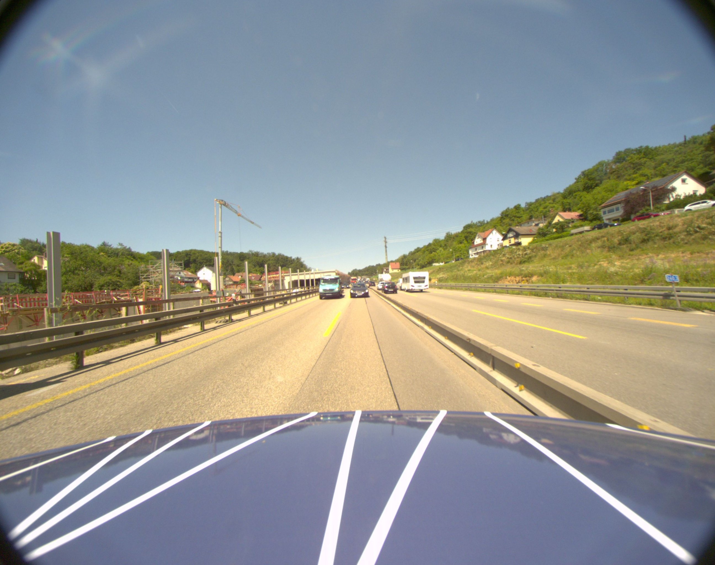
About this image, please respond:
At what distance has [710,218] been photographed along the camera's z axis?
28673mm

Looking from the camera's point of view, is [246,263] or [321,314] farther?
[246,263]

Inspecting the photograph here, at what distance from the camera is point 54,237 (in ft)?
29.0

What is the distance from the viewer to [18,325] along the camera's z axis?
898 inches

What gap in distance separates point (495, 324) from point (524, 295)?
46.1 feet

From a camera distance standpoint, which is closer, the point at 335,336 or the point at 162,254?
the point at 335,336

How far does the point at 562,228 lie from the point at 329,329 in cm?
8697

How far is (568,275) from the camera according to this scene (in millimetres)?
22507

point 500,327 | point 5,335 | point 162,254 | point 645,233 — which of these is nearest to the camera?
point 500,327

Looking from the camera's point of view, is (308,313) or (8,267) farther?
(8,267)

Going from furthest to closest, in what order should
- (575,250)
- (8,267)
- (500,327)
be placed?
(8,267) → (575,250) → (500,327)

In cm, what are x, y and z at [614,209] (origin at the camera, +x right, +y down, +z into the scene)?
(5903, -1739, 5803)

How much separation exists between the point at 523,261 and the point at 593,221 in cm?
3719

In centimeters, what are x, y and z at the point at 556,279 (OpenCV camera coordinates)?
(1803, -57, 2291)

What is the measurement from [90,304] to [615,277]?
48.0m

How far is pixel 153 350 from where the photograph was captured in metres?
6.98

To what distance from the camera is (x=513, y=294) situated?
68.4 ft

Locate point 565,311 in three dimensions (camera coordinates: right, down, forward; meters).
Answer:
(9.44, 1.20, 11.48)

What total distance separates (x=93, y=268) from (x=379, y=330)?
107880 mm

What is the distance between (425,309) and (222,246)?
79.3m

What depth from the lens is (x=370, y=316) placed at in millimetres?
11856

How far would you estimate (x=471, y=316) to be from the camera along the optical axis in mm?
10891

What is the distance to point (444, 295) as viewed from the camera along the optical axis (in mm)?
24509
